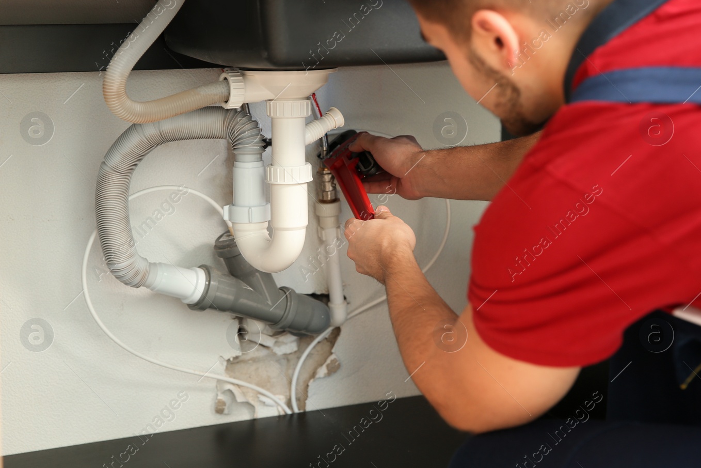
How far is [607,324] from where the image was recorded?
20.3 inches

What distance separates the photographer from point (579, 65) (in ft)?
1.77

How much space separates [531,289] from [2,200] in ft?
2.51

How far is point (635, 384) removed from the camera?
790mm

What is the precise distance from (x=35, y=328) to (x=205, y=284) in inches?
10.3

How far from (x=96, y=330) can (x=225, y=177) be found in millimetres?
300

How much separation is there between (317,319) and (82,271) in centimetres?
36

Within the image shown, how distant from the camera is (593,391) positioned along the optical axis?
116 cm

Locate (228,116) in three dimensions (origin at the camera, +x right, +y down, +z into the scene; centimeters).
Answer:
(-16, -15, 91)

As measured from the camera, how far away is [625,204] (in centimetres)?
48

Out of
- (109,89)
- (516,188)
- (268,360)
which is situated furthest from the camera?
(268,360)

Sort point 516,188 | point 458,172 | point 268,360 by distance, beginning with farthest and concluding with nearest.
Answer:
point 268,360 → point 458,172 → point 516,188

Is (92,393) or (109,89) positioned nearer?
(109,89)

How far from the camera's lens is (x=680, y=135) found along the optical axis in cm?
47

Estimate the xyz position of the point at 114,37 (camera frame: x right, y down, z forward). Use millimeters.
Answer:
(-311, -258, 908)

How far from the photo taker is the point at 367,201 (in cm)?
95

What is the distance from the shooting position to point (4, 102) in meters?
0.93

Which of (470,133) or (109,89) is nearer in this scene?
(109,89)

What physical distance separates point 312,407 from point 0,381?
1.61 ft

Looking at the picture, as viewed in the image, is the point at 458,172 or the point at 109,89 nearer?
the point at 109,89

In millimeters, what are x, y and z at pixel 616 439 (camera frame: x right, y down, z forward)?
(245, 189, 639)

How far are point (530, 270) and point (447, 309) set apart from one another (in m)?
0.18

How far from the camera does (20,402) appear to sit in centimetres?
103
